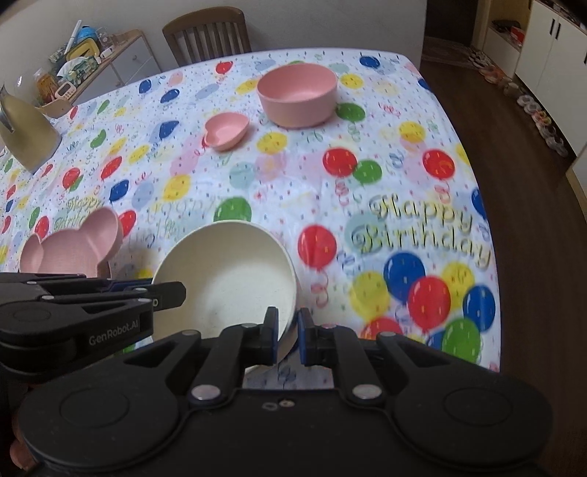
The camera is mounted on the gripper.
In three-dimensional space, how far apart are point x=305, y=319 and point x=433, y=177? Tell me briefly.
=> Looks like 0.26m.
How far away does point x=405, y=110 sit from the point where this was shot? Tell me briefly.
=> 0.34m, roughly.
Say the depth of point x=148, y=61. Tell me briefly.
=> I'd say 0.95m.
